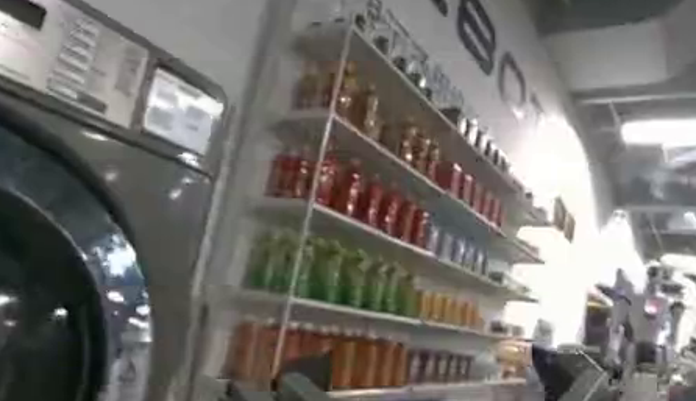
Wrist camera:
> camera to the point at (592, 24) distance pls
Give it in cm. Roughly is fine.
319 cm
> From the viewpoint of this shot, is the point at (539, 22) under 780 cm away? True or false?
true
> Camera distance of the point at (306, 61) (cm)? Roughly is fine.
174 cm
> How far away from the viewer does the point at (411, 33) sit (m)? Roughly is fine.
2.21 m
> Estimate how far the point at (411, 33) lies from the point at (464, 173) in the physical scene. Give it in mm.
703 mm
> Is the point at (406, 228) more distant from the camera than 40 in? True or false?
true
